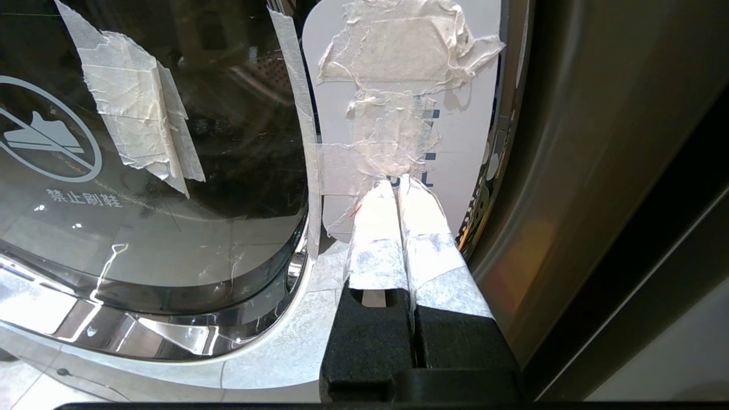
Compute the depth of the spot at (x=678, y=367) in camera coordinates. around 17.9 centimetres
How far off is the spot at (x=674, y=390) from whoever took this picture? around 18.8 centimetres
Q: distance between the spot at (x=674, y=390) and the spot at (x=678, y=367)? around 1.9 centimetres
